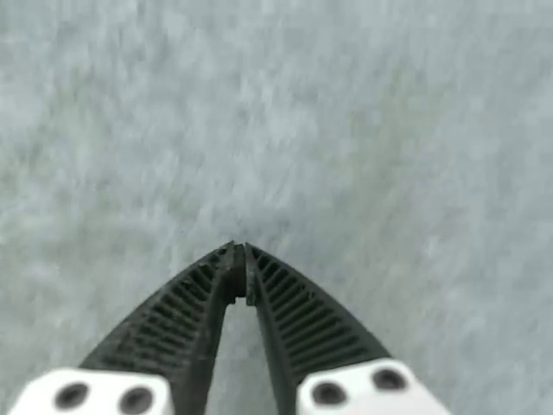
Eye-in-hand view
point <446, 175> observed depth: 17.5 centimetres.
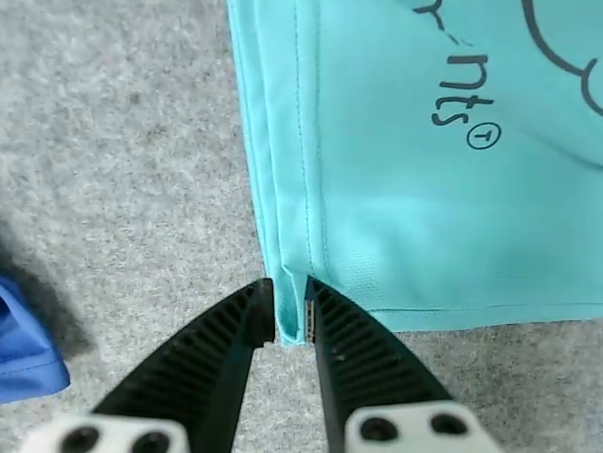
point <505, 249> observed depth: 16.3 centimetres.
